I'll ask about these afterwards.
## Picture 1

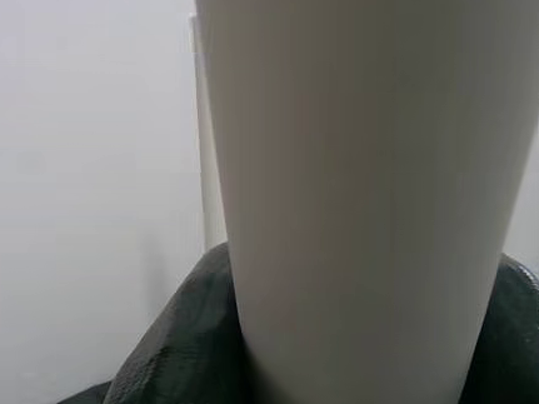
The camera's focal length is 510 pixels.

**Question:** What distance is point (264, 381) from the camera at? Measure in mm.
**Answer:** 65

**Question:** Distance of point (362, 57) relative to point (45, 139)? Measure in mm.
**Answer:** 477

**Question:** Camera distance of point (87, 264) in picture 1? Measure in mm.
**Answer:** 506

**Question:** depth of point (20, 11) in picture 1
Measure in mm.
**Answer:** 462

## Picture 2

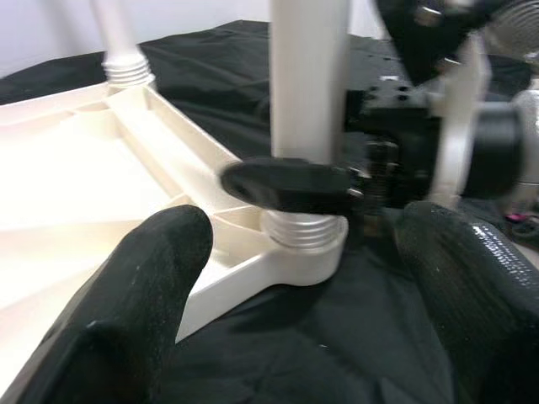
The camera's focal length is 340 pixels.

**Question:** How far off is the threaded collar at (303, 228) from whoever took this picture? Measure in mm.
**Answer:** 177

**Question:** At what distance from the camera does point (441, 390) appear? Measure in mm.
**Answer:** 155

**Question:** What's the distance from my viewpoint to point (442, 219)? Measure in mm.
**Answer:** 77

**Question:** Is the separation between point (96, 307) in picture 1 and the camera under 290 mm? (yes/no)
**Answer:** No.

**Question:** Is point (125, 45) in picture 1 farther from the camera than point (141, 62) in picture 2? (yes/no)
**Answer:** Yes.

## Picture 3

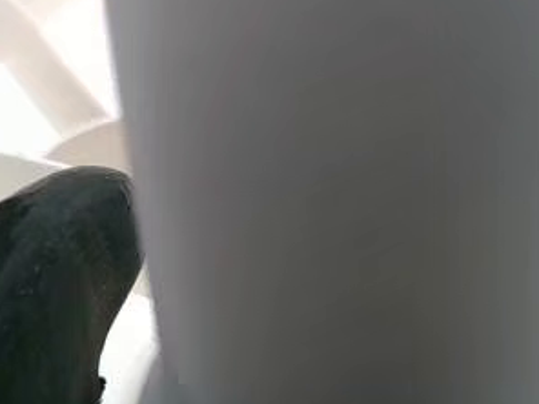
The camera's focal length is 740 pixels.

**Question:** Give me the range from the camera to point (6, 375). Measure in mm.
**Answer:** 65

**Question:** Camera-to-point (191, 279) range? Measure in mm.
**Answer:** 76

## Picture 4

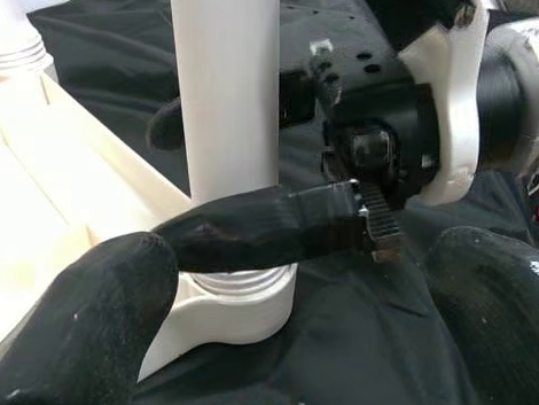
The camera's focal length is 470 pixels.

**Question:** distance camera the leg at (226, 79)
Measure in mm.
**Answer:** 155

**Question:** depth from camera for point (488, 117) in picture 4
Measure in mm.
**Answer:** 165

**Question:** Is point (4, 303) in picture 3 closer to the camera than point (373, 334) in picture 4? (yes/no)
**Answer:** Yes.

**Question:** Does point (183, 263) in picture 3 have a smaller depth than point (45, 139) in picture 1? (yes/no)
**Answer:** Yes.

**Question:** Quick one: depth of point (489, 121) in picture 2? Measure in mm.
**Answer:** 140

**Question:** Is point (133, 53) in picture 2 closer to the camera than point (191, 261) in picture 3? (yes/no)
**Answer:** No.

